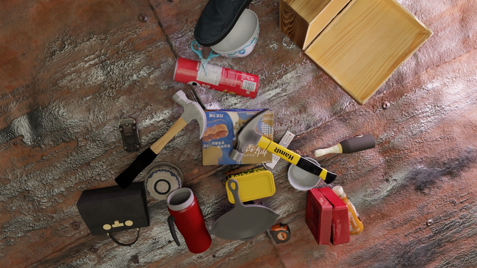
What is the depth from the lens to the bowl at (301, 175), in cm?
105.3
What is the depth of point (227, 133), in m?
0.955
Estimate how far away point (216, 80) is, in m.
0.910
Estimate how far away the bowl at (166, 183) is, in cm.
100.0
